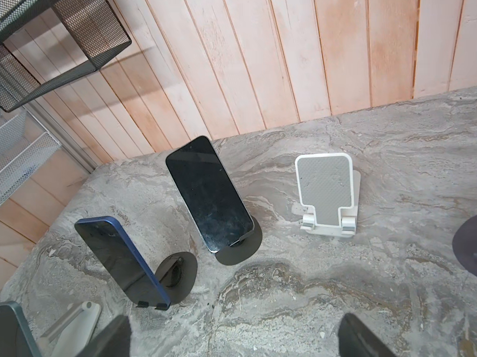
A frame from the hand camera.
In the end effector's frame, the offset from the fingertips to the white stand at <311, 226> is 10.8 cm right, 10.7 cm down and 21.1 cm forward.
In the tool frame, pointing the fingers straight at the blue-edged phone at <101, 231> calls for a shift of 14.8 cm left and 8.4 cm down.
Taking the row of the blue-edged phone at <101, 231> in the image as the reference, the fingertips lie below it.
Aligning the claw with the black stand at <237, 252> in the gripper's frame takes 0.9 cm right and 16.6 cm down.
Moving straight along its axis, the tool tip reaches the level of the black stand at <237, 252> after 23.2 cm.
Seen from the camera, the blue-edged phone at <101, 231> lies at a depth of 28.5 cm.
